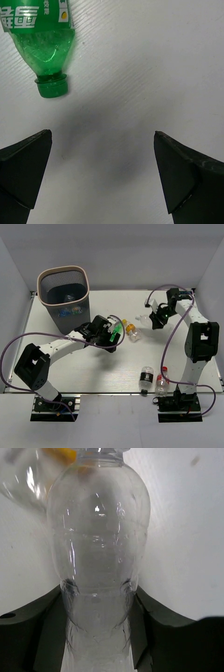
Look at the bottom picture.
Prompt: Does the spot at pixel (x=6, y=464) lie beyond 10 cm of the camera? Return a boolean.
Response: True

Prompt: how far is the spot at pixel (x=15, y=616) from the spot at pixel (x=158, y=491) in real life
In cm, please. Reply in plain English.
Response: About 17.9 cm.

Prompt: If you measured from the camera, would the spot at pixel (x=15, y=616) or the spot at pixel (x=158, y=491) be closer? Reply in plain English.
Response: The spot at pixel (x=15, y=616) is nearer.

Prompt: What distance is the spot at pixel (x=221, y=549) from the camera at? In cm, please. Reply in plain English.
Response: It's about 21.0 cm away.

Prompt: How far back from the lens is the spot at pixel (x=49, y=578)? In cm, please. Reply in plain English.
Response: Depth: 22.8 cm.

Prompt: Could you estimate how far the spot at pixel (x=23, y=602) is from the camera? In cm, please. Reply in plain English.
Response: About 23.9 cm.

